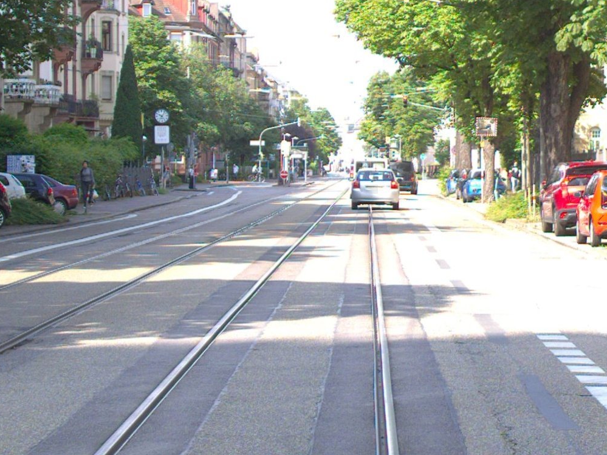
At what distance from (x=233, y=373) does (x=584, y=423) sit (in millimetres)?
3395

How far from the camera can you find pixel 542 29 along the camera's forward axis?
55.3m

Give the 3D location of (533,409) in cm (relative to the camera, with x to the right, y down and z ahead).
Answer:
(142, 112, 1288)

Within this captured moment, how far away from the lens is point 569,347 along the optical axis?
17.3 metres

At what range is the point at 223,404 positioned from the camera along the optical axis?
1303 centimetres

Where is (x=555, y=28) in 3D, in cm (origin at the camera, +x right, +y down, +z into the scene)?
(655, -512, 5386)

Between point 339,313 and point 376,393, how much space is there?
668cm

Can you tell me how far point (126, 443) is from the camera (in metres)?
11.2

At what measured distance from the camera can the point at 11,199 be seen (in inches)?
1994

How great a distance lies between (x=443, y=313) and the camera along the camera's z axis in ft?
67.7

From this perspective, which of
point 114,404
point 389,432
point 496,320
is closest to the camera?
point 389,432

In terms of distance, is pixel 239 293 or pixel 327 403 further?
pixel 239 293

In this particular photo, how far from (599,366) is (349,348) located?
2.08 metres

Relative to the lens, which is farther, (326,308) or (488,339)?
(326,308)

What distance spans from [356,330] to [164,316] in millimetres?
2383

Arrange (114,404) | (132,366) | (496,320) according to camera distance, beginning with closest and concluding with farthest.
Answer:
(114,404) → (132,366) → (496,320)

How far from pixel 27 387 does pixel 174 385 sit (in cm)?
101

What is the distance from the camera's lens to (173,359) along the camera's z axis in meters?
15.7

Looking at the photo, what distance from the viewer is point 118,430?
1178cm

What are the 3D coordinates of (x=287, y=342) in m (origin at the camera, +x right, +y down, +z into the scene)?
(-0.13, 0.94, 17.17)

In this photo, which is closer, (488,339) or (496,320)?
(488,339)

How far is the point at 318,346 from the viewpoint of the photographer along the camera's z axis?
55.2 ft

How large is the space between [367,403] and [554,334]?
580 cm
